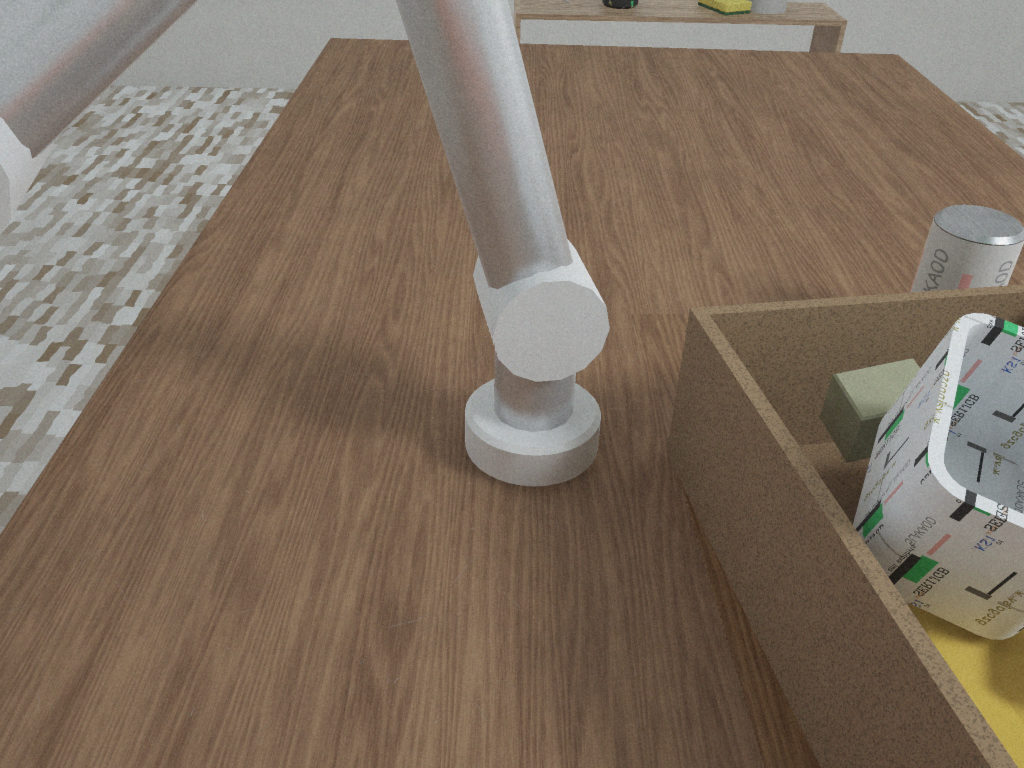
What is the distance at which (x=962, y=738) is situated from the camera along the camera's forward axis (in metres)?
0.331

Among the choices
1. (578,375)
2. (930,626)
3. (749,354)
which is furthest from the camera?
(578,375)

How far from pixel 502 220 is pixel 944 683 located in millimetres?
316

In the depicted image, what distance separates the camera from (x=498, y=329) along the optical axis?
0.535 metres

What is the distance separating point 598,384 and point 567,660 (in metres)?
0.266

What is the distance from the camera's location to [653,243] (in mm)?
915

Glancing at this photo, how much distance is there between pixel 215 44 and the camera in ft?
12.184

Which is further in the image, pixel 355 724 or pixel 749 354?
pixel 749 354

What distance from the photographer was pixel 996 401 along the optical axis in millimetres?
480

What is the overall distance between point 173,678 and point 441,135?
1.072 feet

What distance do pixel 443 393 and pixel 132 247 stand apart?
2218mm

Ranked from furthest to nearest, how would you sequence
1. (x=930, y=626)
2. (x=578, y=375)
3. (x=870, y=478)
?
(x=578, y=375) → (x=870, y=478) → (x=930, y=626)

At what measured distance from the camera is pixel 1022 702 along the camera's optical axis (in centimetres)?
42.0

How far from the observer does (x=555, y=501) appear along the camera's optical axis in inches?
23.56

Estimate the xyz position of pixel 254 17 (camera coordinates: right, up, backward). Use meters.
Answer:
(-1.050, 1.494, -3.655)

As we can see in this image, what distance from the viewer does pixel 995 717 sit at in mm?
408

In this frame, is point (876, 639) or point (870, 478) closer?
point (876, 639)

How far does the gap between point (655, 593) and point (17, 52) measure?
42.1 cm

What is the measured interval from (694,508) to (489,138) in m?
0.277

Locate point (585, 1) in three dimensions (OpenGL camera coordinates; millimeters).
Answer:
(178, 926, -2170)

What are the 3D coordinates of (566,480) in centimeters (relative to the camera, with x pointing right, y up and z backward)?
(3.7, -6.6, -60.9)

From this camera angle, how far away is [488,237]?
0.521m
